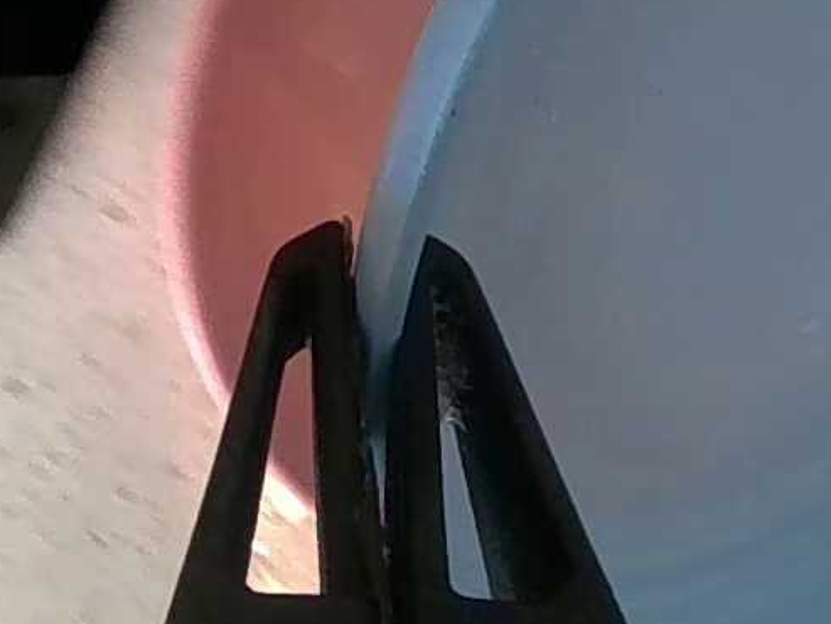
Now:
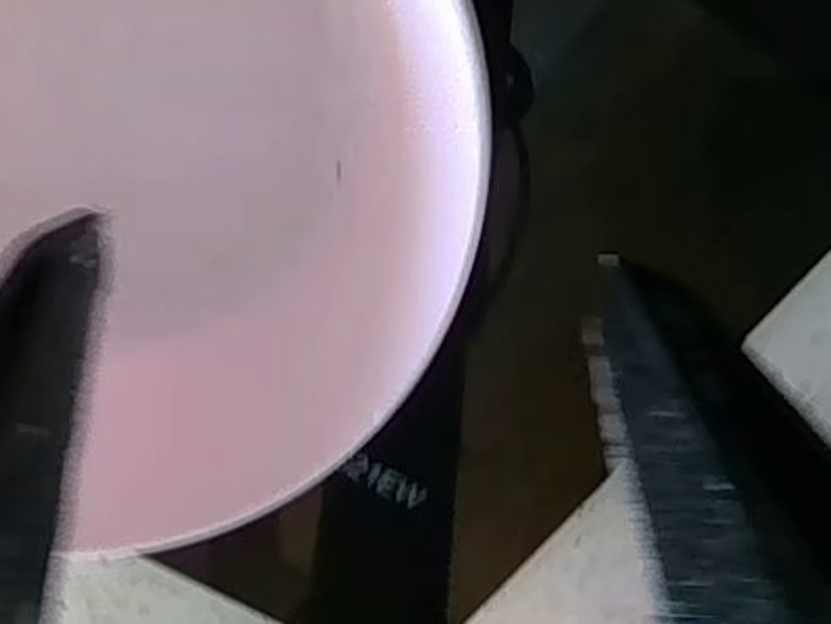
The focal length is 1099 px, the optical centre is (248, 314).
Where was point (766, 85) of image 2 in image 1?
out of view
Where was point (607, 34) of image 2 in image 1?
out of view
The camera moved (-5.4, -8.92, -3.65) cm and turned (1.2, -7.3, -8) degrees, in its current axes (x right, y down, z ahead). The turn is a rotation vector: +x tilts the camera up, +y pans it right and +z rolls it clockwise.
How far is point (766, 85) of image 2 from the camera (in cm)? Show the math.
Match in image 1: out of view, so can't triangulate
Estimated depth: about 17.9 cm
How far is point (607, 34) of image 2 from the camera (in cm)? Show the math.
Match in image 1: out of view, so can't triangulate
Estimated depth: about 17.7 cm
